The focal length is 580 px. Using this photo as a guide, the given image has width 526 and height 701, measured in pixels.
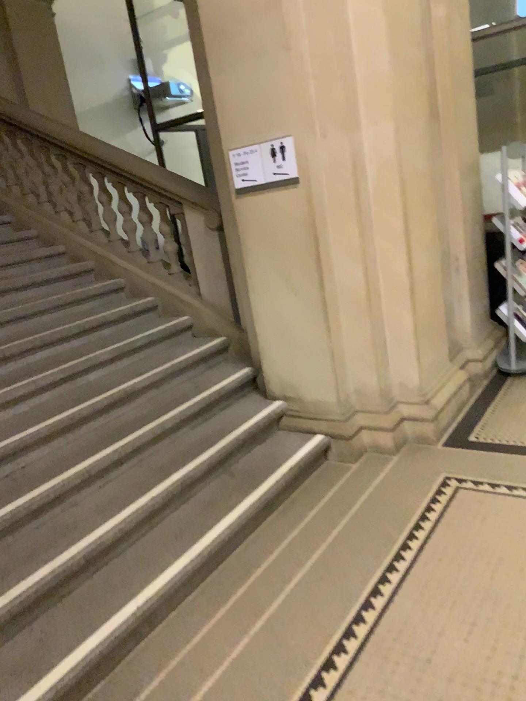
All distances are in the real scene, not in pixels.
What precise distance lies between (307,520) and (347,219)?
5.31ft

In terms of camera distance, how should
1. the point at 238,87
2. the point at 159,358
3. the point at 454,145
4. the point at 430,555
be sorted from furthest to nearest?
the point at 454,145 → the point at 159,358 → the point at 238,87 → the point at 430,555

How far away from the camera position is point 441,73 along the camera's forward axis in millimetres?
3881

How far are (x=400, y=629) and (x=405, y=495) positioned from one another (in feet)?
2.93

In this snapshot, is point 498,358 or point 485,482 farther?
point 498,358

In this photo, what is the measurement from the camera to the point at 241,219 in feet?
11.2

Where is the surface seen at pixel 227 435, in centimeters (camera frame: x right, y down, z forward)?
(-19, 51, 317)

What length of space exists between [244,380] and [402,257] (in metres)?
1.30

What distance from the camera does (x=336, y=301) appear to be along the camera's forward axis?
10.8 feet

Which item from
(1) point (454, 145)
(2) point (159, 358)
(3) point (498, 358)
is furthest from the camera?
(3) point (498, 358)

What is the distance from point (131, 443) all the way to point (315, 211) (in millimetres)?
1591

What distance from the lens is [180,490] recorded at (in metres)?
2.96

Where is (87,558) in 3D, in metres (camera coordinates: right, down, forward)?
(-0.72, 0.90, 2.41)

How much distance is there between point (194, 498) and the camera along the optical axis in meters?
2.86

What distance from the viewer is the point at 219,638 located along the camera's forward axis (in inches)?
84.8

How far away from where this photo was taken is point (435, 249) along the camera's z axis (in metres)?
3.80

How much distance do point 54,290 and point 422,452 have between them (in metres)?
2.81

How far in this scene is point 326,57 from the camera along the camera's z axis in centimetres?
299

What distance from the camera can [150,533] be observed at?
263 centimetres

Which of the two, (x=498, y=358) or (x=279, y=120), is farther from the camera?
(x=498, y=358)

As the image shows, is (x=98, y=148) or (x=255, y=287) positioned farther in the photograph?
(x=98, y=148)

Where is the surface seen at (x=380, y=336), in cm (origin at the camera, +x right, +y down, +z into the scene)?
(69, -4, 339)

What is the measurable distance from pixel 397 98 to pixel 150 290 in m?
2.22
